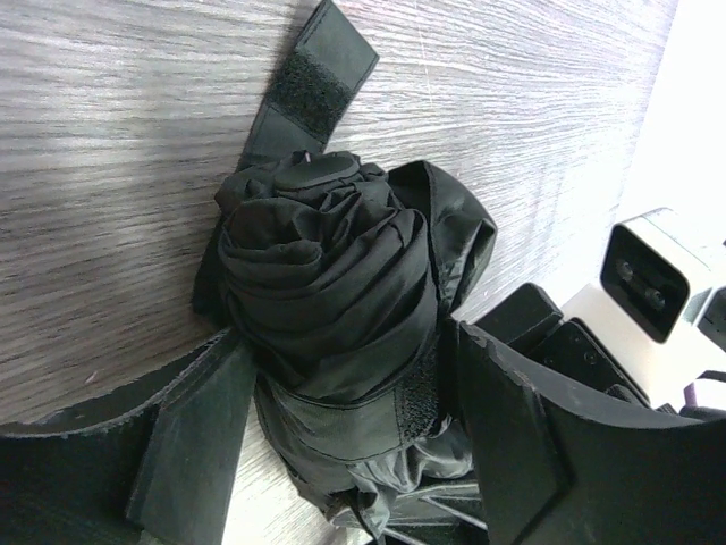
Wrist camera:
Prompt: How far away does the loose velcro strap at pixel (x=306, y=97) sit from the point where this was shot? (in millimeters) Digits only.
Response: 143

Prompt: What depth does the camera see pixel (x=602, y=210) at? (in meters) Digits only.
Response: 0.507

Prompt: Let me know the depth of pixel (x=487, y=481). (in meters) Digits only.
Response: 0.109

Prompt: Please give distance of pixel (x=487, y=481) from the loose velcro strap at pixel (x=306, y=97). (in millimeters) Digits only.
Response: 124

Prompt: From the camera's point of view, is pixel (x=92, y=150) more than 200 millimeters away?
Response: no

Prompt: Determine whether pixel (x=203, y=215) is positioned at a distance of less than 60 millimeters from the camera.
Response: no

